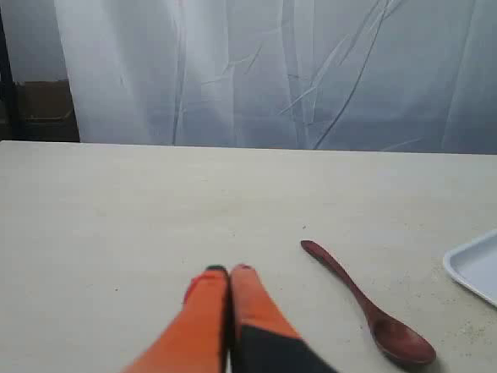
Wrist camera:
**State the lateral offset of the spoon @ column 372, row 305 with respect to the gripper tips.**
Just about 12.5 centimeters to the right.

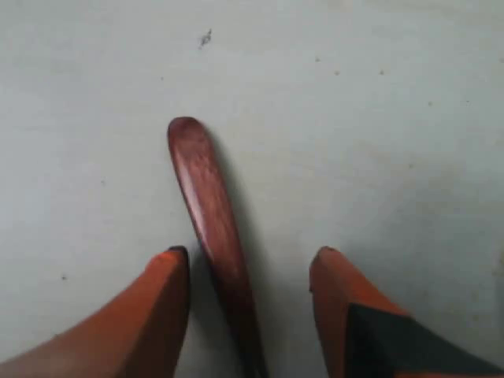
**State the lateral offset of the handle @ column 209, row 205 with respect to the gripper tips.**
Just about 1.5 centimeters to the left.

